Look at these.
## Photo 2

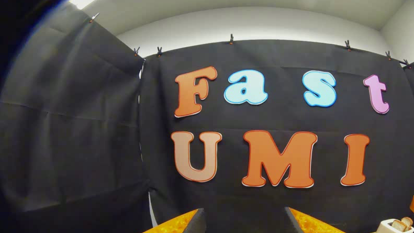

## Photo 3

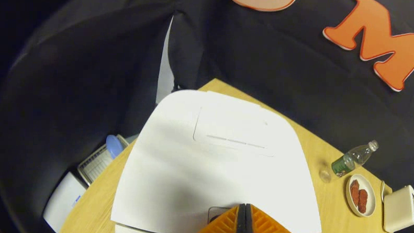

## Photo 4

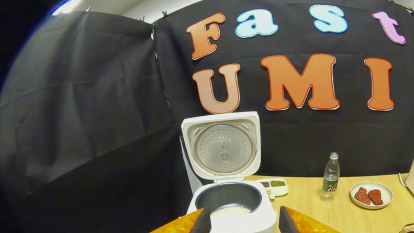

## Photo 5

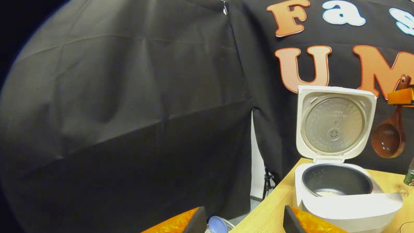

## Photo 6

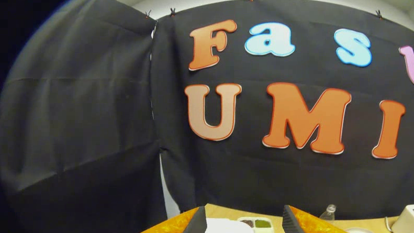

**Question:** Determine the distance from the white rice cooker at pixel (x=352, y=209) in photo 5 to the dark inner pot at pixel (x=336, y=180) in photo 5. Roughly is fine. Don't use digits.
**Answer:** Twenty-seven centimetres.

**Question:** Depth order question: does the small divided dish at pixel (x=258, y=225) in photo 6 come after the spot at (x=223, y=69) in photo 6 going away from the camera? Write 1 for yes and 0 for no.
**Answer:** 0

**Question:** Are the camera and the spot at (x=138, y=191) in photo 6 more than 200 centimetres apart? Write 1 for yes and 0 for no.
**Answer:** 0

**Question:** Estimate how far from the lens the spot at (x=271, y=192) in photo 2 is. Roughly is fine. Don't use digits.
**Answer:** Sixty-seven centimetres.

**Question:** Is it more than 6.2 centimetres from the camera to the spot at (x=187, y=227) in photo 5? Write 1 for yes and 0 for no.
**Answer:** 1

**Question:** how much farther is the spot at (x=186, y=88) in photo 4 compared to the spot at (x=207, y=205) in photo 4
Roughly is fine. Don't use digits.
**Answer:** Sixty-seven centimetres.

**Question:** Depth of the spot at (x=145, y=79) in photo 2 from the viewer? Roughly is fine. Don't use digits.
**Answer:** One hundred twenty-two centimetres.

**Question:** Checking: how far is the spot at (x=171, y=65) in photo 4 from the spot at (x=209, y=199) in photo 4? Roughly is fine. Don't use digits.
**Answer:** One hundred three centimetres.

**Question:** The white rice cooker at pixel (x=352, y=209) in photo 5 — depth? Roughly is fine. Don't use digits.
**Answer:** Sixteen centimetres.

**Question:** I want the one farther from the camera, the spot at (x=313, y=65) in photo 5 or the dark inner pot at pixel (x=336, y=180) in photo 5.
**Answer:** The spot at (x=313, y=65) in photo 5.

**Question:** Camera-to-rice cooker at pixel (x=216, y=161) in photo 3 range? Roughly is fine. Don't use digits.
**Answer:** Twenty centimetres.

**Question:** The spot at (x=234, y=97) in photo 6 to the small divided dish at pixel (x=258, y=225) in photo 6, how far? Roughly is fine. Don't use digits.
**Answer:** Sixty-seven centimetres.

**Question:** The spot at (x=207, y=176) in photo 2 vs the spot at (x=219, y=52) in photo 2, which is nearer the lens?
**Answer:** The spot at (x=207, y=176) in photo 2.

